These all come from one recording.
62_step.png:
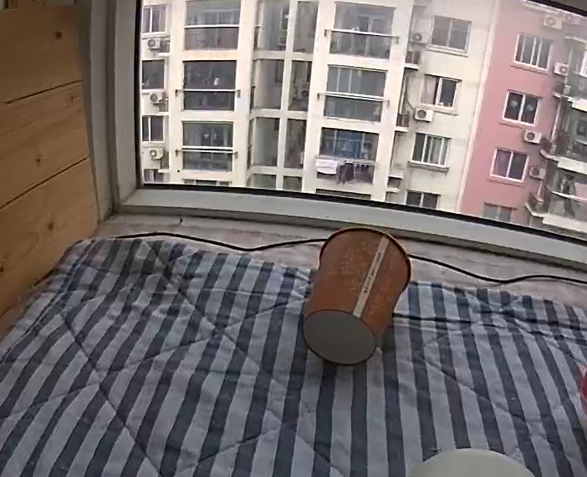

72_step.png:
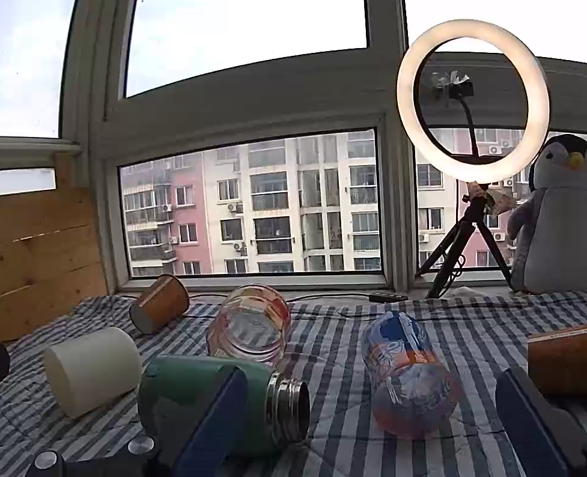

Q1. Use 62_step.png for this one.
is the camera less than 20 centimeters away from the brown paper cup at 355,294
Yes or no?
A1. no

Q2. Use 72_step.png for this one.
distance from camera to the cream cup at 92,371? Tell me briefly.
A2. It's about 30.7 centimeters away.

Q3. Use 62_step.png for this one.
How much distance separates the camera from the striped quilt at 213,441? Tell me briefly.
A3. 27.8 centimeters, roughly.

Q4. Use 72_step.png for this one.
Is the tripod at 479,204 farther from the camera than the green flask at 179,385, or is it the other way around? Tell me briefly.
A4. The tripod is the more distant one.

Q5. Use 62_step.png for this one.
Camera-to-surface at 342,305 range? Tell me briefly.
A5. The surface at 342,305 sits about 33.2 centimeters away.

